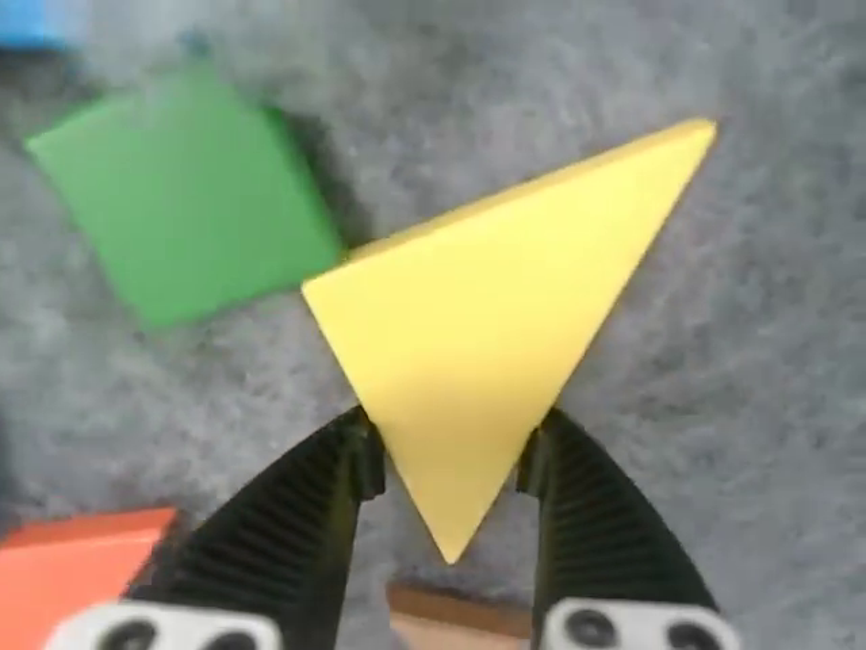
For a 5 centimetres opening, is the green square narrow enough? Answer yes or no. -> yes
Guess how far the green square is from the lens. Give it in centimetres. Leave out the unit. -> 9.5
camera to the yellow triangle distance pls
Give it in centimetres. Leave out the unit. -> 10.3
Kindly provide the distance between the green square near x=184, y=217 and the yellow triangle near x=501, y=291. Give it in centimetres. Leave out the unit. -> 5.2
